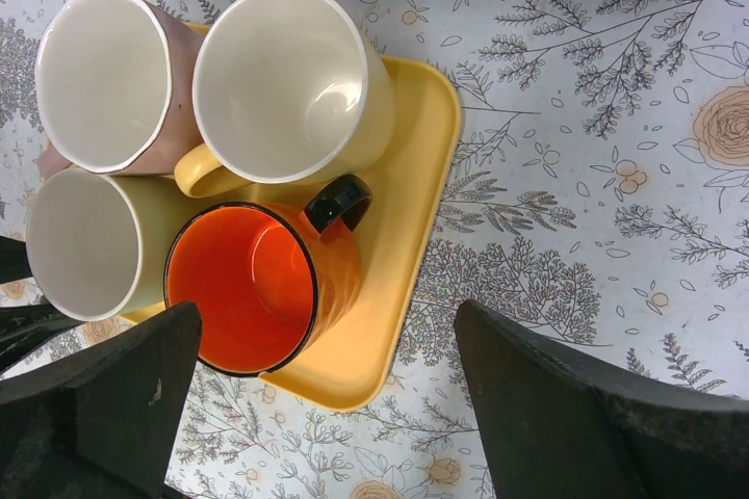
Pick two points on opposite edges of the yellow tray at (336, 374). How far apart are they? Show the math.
Actual size ~ 21.9 cm
Opposite edges: (314, 402), (440, 73)
Apparent size = sqrt((440 - 314)**2 + (402 - 73)**2) = 352 px
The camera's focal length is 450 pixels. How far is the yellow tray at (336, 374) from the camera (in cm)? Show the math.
Distance = focal length * actual size / apparent size = 450 * 21.9 / 352 = 28.0 cm
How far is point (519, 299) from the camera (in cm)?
26.0
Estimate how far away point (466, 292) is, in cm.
27.0
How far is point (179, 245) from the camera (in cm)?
23.0
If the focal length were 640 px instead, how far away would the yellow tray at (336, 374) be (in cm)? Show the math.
Distance = focal length * actual size / apparent size = 640 * 21.9 / 352 = 39.8 cm
